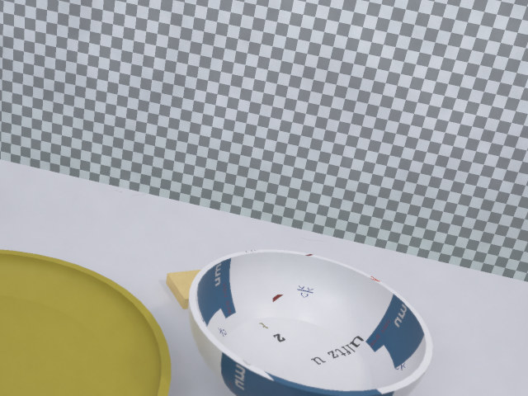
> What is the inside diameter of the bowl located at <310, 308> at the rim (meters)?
0.092 m.
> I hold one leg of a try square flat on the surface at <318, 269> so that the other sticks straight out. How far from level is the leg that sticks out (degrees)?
10 degrees.
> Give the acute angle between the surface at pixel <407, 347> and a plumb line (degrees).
23 degrees.
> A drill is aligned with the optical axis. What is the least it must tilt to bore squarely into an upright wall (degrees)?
21 degrees.
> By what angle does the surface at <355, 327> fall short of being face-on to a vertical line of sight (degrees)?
48 degrees.
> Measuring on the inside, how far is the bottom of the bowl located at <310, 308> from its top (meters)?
0.026 m.
